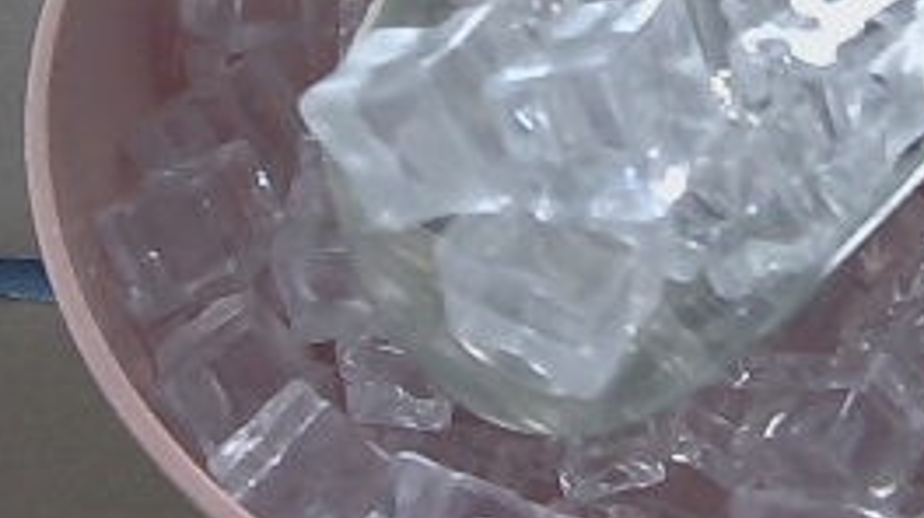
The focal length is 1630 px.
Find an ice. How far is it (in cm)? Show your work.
Pixel: (533, 288)
Endpoints: (439, 285), (642, 321)
Size in pixels = sqrt((642 - 439)^2 + (321 - 285)^2) = 206 px
Real size ≈ 2.7 cm
Depth = focal length * real size / size in pixels = 1630 * 2.7 / 206 = 21.4 cm
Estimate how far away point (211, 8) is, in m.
0.297
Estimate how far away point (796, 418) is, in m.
0.272
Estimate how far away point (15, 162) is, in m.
0.357
